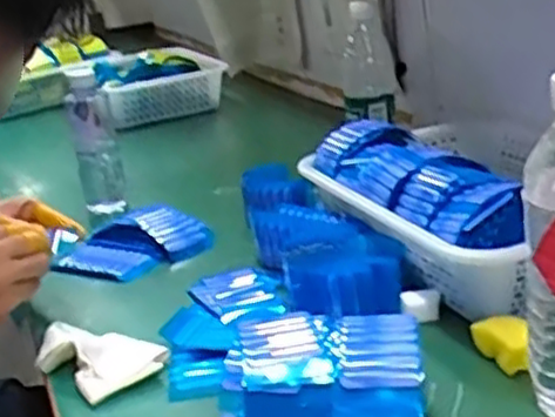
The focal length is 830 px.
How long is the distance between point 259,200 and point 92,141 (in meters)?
0.263

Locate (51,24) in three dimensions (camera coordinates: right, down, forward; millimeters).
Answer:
(-181, -147, 670)

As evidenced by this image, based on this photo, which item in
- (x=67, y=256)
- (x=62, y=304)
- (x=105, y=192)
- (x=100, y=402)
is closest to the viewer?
(x=100, y=402)

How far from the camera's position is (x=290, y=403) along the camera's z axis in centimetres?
53.2

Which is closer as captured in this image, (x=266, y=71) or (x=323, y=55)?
(x=323, y=55)

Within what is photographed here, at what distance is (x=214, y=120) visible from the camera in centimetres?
168.6

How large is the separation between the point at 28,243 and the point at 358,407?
304 millimetres

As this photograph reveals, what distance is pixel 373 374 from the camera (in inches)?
21.26

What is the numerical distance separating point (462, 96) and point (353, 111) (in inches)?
8.06

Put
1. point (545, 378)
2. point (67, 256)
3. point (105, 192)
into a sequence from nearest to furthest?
1. point (545, 378)
2. point (67, 256)
3. point (105, 192)

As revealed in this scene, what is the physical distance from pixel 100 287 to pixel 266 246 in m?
0.189

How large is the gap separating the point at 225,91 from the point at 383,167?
0.953 m

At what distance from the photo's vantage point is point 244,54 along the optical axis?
69.14 inches

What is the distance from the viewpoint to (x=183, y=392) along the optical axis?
25.42 inches

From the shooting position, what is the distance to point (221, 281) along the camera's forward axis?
0.835m

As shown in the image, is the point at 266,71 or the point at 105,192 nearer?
the point at 105,192

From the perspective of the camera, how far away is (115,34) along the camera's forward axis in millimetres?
2769

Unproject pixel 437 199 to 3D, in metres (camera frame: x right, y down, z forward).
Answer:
(0.141, -0.008, 0.729)

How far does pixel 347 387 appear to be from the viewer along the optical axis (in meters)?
0.534

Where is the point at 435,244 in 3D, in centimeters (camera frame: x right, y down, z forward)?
(13.0, 3.0, 67.7)

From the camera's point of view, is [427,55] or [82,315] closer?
[82,315]

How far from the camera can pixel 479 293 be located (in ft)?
2.212

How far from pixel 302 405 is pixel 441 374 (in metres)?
0.140
